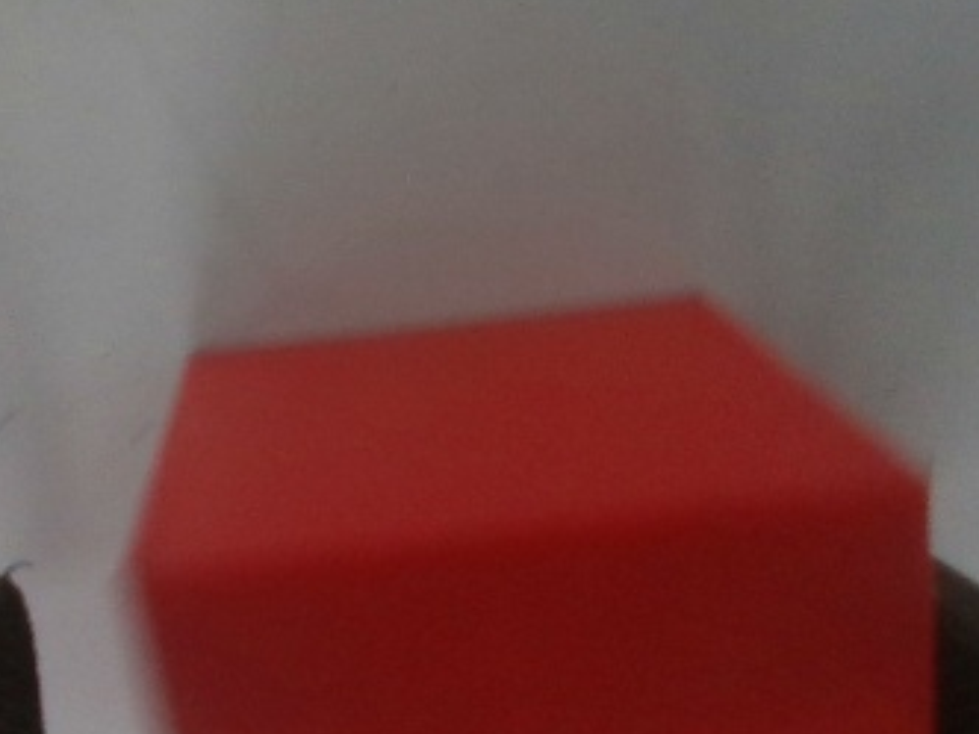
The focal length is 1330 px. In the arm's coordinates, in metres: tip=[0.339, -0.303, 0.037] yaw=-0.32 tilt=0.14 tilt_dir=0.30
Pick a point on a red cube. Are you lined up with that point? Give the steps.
Red cube: at (535, 573)
Going straight down, the gripper lands at: (444, 669)
Error right in the image ≈ 0.004 m
Error up in the image ≈ 0.018 m
Image right, in the arm's axes = (cos(yaw), sin(yaw)) = (cos(-0.32), sin(-0.32)) = (0.949, -0.315)
Image up, in the arm's axes = (-sin(yaw), cos(yaw)) = (0.315, 0.949)
Move = error right * image right + error up * image up = 0.004 * (0.949, -0.315) + 0.018 * (0.315, 0.949) = (0.009, 0.016) m
New position = tip + move = (0.339, -0.303) + (0.009, 0.016) = (0.348, -0.287) m
Distance to move = sqrt(0.009^2 + 0.016^2) = 0.018 m
Lined up (within 0.02 m)? 0.018 < 0.02, so yes
